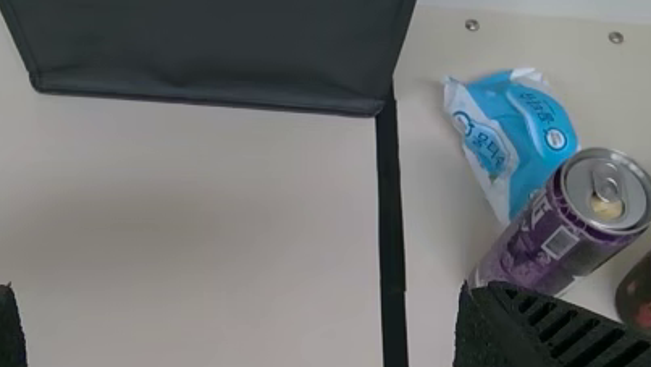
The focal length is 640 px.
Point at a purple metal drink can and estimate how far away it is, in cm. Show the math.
Position in the image: (595, 206)
Edge pixels: (529, 201), (599, 266)
Apparent size = √((599 - 529)² + (266 - 201)²) = 96 px
Physical size ≈ 5.3 cm
Depth = focal length × physical size / apparent size = 640 × 5.3 / 96 = 35.3 cm
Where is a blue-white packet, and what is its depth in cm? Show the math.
Position in the image: (516, 131)
Edge pixels: (465, 155), (561, 107)
Apparent size = √((561 - 465)² + (155 - 107)²) = 107 px
Physical size ≈ 7.9 cm
Depth = focal length × physical size / apparent size = 640 × 7.9 / 107 = 47.3 cm
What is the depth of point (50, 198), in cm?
48.3
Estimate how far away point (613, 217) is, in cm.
33.6
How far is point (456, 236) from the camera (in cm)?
49.5
